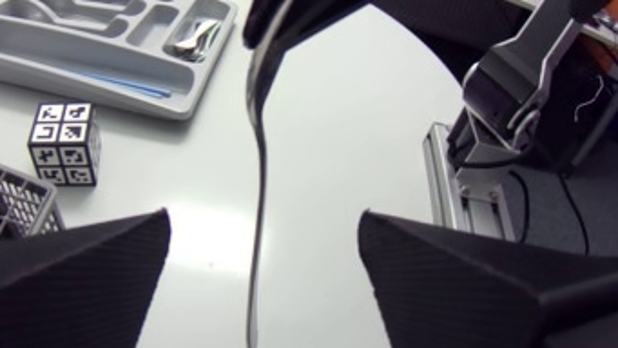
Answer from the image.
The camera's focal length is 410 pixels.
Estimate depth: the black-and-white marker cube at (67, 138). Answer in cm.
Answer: 32.3 centimetres
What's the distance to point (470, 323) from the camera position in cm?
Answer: 5.9 centimetres
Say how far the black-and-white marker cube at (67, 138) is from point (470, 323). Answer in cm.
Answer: 36.1 centimetres
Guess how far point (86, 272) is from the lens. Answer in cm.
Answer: 6.2 centimetres
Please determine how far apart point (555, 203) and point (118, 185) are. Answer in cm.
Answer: 183.8 centimetres
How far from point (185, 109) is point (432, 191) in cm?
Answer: 29.2 centimetres
